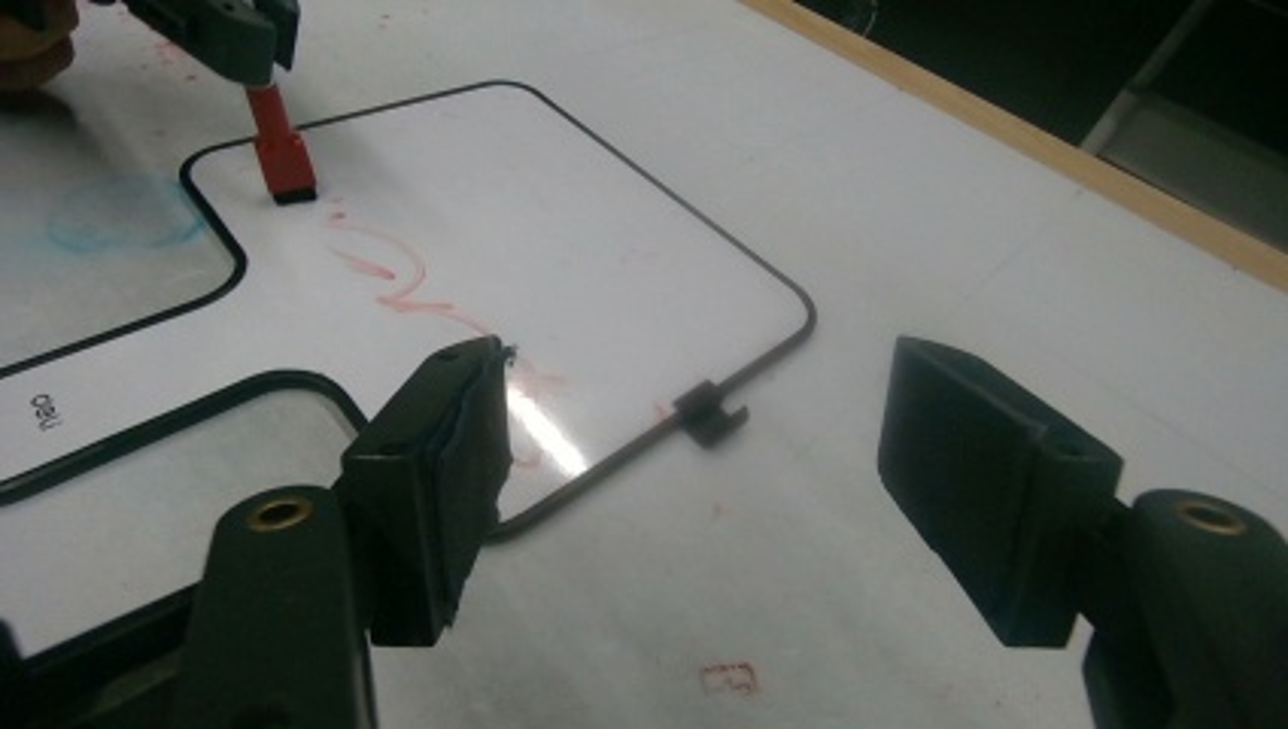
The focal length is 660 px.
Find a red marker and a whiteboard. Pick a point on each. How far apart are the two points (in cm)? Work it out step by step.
Red marker: pixel (280, 144), depth ≈ 22.6 cm
Whiteboard: pixel (484, 226), depth ≈ 25.1 cm
Difference in the image plane ≈ 6.9 cm
Depth difference = 25.1 - 22.6 = 2.5 cm
Total distance = √(difference in the image plane² + depth difference²) = √(6.9² + 2.5²) = 7.3 cm
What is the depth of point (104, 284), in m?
0.207
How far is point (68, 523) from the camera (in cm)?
15.7
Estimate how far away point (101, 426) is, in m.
0.173
